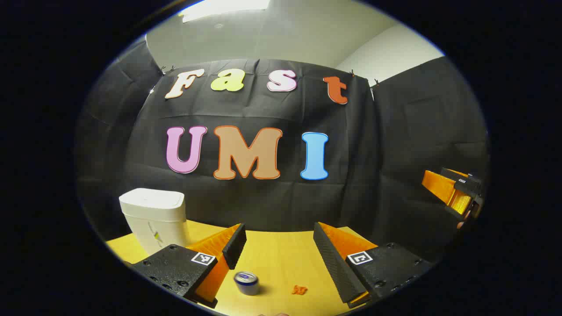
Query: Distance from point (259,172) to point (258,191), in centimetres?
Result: Approximately 10.6 centimetres
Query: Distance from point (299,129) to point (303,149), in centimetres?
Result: Approximately 11.8 centimetres
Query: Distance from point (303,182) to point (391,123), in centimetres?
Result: Approximately 65.3 centimetres
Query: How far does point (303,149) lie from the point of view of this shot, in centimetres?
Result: Approximately 68.4 centimetres
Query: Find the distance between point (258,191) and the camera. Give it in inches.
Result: Approximately 26.2 inches
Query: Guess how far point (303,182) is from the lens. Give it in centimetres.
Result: Approximately 67.3 centimetres
